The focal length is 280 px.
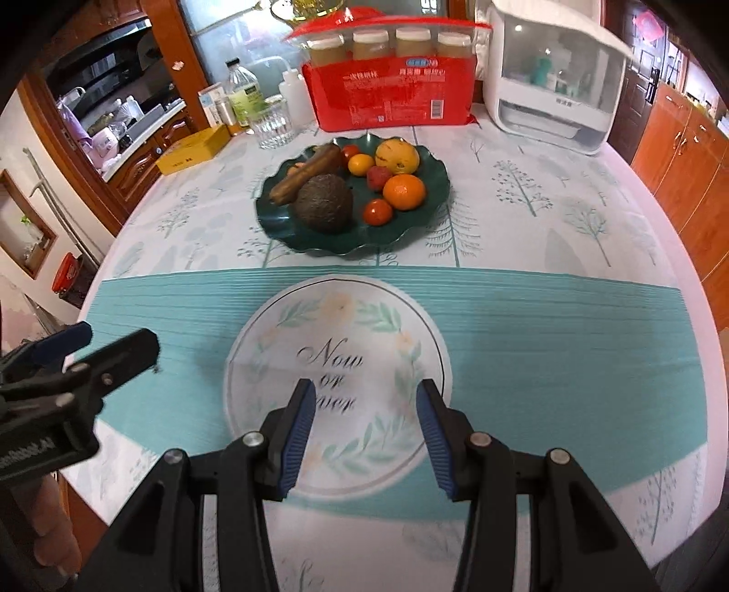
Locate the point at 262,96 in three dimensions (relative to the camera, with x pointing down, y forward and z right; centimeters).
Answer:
(-49.3, 45.7, -23.4)

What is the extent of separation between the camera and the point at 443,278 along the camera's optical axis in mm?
260

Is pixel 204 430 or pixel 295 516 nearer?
pixel 295 516

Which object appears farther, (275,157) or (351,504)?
(275,157)

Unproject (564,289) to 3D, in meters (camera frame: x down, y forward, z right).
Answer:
(-0.025, 0.237, 0.208)

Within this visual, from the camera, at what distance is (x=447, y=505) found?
168mm

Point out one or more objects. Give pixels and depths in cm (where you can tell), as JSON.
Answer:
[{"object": "red package", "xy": [392, 98], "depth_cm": 36.4}, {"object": "glass", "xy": [274, 128]}, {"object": "green plate", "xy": [274, 223], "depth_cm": 30.0}, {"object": "banana", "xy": [308, 176], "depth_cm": 28.1}]

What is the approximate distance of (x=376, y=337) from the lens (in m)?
0.241

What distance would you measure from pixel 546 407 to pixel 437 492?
0.374ft

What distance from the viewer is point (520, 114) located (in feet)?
1.143

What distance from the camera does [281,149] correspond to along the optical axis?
0.433m

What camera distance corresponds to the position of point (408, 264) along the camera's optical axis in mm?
273

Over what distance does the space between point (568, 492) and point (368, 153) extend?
1.397 ft

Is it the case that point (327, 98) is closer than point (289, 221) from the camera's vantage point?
No

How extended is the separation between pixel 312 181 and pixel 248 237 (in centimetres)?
12.0

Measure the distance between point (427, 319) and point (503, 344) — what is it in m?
0.072

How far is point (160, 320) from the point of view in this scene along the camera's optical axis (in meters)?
0.284

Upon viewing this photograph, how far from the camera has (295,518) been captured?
0.174 meters
